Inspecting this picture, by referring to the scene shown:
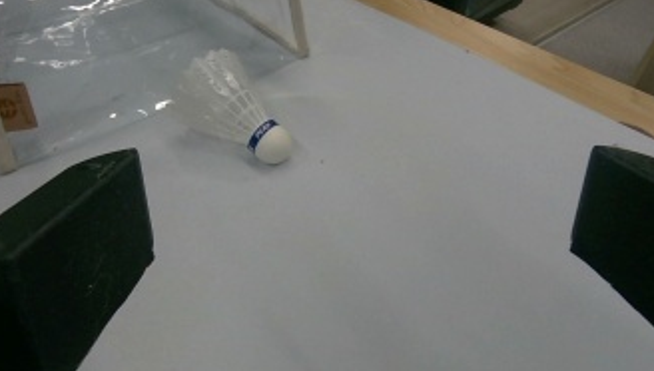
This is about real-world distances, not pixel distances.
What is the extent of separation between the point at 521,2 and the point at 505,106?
1913 millimetres

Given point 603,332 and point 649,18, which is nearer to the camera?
point 603,332

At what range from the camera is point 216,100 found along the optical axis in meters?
0.28

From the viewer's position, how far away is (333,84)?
357mm

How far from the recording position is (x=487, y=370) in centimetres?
20.1

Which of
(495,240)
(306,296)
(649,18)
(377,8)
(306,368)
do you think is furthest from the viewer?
(649,18)

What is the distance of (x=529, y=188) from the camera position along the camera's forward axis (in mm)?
281

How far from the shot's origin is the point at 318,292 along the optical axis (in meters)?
0.23

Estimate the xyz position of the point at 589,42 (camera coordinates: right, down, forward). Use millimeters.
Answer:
(1114, -606, 1800)

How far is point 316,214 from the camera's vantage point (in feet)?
0.86

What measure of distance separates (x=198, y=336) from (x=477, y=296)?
0.14m

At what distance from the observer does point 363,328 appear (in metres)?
0.21

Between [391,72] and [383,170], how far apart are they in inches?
4.74

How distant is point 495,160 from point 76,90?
326 mm

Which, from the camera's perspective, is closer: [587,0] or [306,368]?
[306,368]

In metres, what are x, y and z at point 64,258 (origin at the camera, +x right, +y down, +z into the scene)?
(-0.038, 0.011, 0.064)

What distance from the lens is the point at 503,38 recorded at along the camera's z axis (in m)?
0.46
